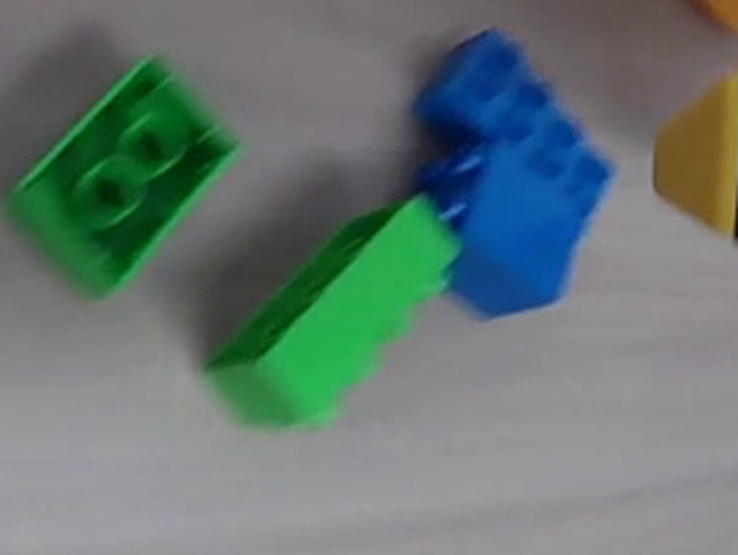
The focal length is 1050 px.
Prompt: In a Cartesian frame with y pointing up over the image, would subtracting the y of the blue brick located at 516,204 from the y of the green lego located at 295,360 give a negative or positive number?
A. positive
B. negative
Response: B

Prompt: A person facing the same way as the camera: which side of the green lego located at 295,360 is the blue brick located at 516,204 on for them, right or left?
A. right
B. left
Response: A

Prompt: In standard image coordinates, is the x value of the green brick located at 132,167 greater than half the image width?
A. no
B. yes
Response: A

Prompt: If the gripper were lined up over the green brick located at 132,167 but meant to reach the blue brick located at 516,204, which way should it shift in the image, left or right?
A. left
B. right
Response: B

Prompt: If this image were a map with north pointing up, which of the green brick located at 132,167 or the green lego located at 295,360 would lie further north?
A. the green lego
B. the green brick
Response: B

